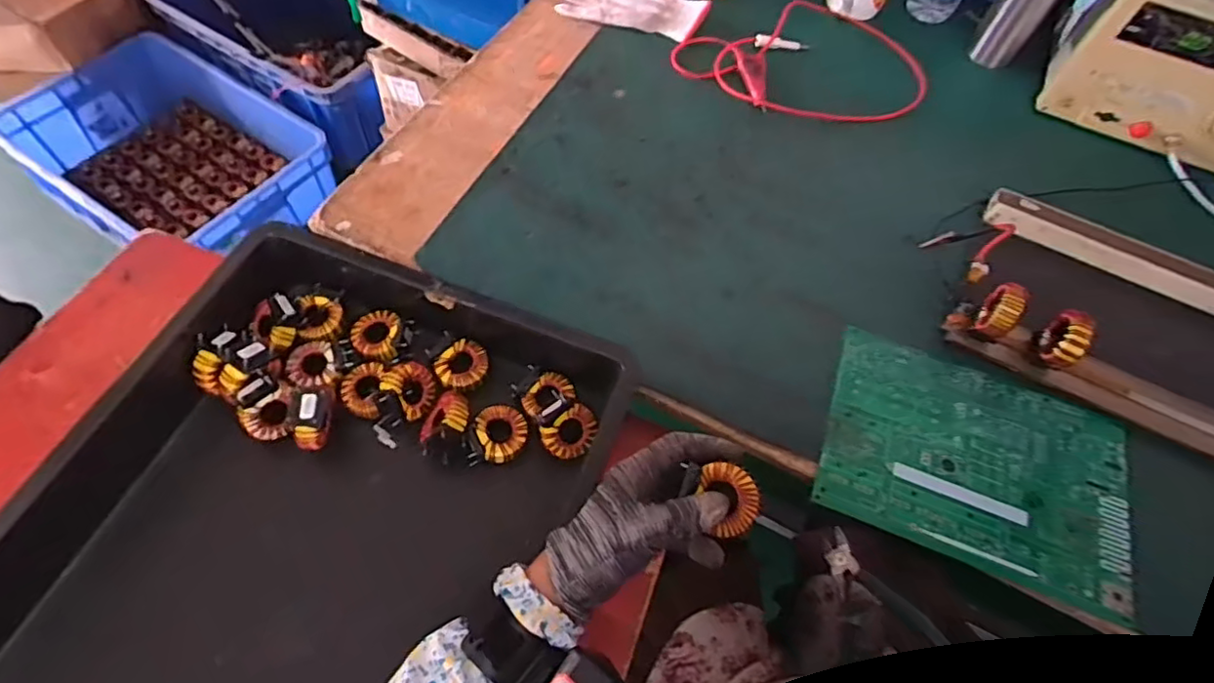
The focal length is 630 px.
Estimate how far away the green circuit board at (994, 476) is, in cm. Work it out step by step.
Edge pixels: (827, 415), (1131, 533)
Real span: about 27.9 cm
Span in pixels = sqrt((1131 - 827)^2 + (533 - 415)^2) = 326 px
Depth = focal length * real span / span in pixels = 630 * 27.9 / 326 = 53.9 cm
